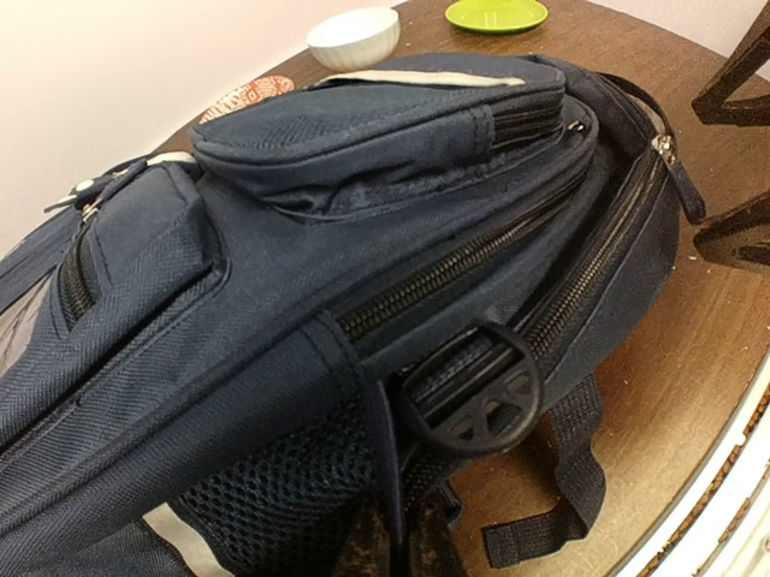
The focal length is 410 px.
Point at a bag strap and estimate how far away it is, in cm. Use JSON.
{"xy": [538, 535], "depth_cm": 19.2}
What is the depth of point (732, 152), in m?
0.295
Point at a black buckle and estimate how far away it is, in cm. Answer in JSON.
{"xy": [477, 408], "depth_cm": 8.8}
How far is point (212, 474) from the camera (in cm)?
8.0
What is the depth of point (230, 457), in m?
0.080
